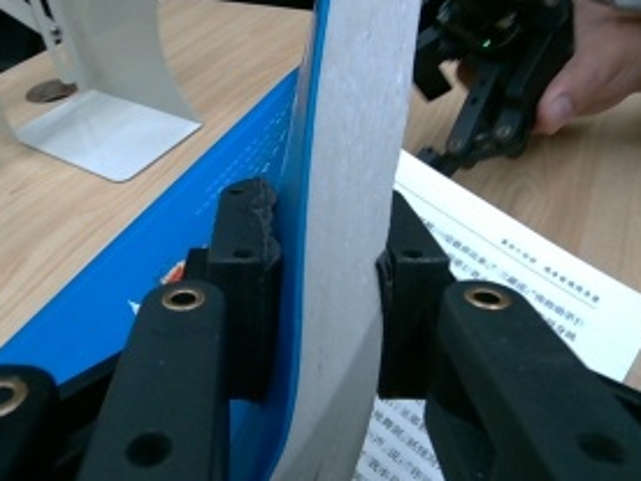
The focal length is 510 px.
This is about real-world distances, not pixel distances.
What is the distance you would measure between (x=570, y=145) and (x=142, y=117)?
310mm

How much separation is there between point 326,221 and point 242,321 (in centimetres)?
2.1

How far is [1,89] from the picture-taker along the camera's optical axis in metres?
0.439

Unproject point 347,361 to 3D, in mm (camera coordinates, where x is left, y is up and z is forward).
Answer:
(-4, -20, 85)

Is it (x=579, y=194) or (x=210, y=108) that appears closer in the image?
(x=579, y=194)

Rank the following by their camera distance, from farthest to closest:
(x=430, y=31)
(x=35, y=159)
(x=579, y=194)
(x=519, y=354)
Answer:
(x=35, y=159)
(x=579, y=194)
(x=430, y=31)
(x=519, y=354)

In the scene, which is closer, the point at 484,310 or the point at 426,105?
the point at 484,310

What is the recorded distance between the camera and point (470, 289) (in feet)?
0.272

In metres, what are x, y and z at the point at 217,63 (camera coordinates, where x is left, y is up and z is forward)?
(0.097, 0.165, 0.461)

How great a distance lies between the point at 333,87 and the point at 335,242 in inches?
1.00

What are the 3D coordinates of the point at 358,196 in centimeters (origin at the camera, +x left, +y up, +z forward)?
(-0.6, 0.7, 8.5)

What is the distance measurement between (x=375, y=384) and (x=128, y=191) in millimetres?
274

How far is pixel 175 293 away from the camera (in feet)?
0.251

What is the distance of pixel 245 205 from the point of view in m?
0.101

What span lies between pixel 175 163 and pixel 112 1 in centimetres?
12.7

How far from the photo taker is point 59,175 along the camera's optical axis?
0.336 meters

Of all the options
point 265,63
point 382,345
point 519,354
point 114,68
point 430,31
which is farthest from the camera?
point 265,63

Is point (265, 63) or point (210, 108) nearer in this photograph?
point (210, 108)

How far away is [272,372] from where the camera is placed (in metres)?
0.085

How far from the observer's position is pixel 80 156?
35.0 cm

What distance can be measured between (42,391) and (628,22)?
1.088 feet

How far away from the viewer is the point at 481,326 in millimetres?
73

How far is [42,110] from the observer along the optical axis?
40.5 cm
